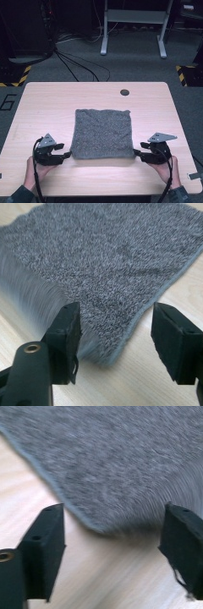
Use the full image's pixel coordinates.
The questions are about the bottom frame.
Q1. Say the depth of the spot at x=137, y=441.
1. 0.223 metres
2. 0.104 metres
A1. 1

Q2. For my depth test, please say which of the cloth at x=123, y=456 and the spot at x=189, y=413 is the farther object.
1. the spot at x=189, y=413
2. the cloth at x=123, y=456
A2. 1

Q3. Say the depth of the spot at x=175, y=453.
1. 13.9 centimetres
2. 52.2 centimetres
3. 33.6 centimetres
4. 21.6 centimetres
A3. 4

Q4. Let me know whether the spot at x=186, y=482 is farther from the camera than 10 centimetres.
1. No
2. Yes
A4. 2

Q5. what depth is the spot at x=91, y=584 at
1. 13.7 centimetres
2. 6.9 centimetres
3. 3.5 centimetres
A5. 1

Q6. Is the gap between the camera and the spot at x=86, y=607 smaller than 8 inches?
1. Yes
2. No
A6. 1

